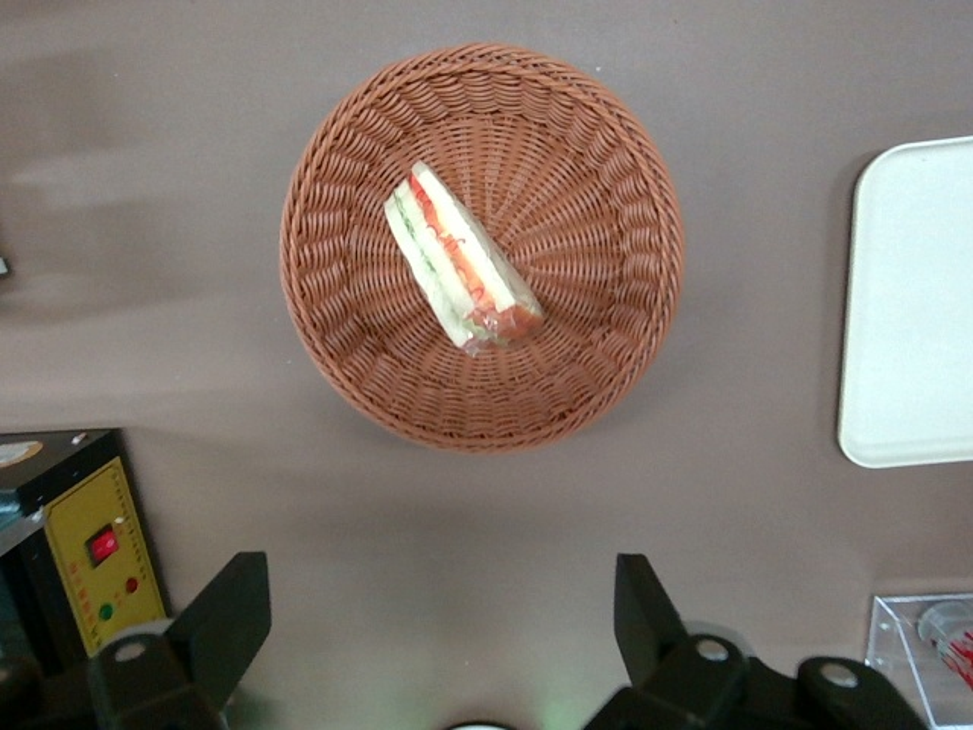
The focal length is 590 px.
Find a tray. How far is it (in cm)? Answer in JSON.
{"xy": [912, 304], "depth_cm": 47.4}
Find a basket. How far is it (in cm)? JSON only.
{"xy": [342, 342], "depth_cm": 46.8}
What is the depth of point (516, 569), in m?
0.569
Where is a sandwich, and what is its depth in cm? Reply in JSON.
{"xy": [456, 259], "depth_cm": 37.8}
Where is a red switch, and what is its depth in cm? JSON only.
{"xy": [105, 542], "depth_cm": 51.1}
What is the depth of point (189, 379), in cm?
52.4
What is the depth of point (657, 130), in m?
0.445
